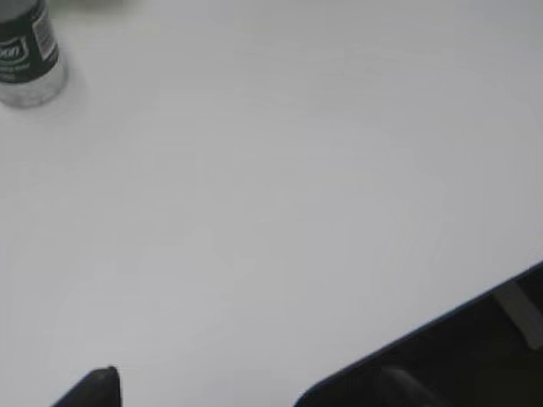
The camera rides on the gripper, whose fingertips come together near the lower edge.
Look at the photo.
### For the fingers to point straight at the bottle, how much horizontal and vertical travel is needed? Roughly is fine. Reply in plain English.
Move 15cm to the left and 7cm up to align with the bottle.

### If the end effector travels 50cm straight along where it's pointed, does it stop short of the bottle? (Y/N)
N.

